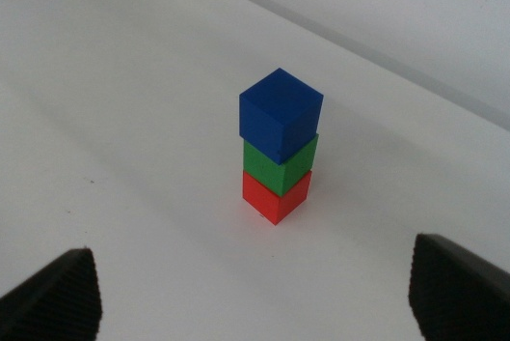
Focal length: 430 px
For alignment with the blue cube near (281, 103), the direction of travel is right.
The axial distance from the jaws to the green cube near (279, 177) is 264 mm.
To be level with the blue cube near (281, 103), the gripper must still advance 247 mm.
